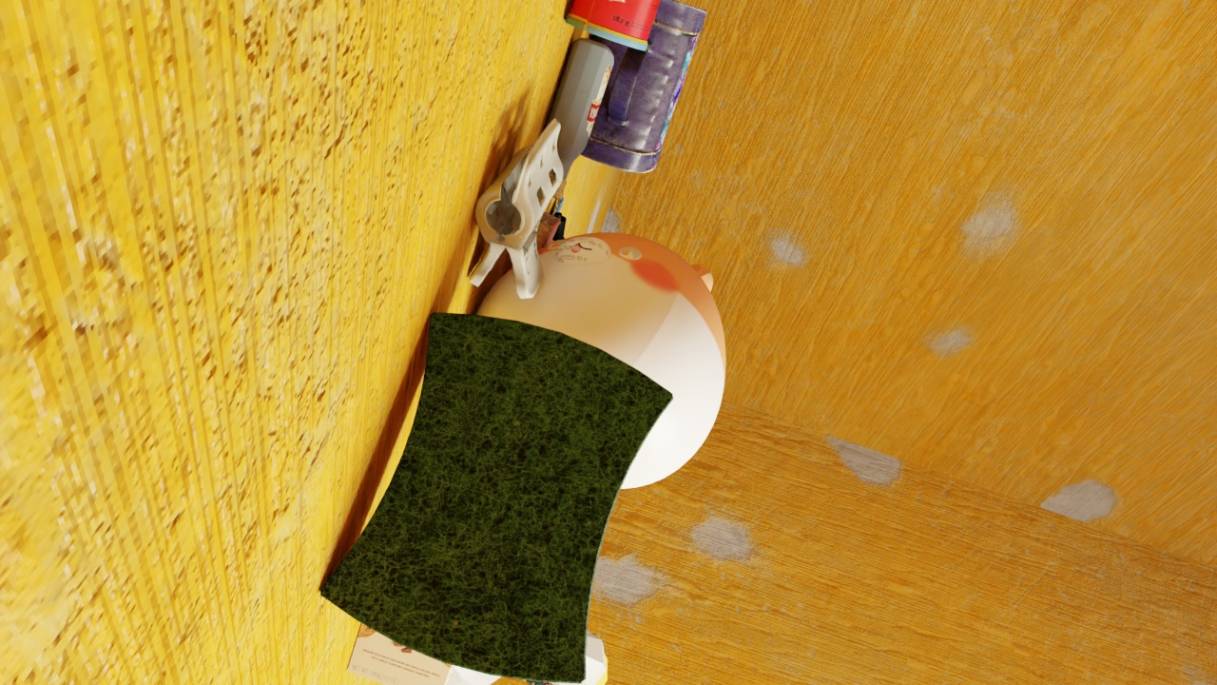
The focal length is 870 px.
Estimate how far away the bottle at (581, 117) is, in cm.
92.9
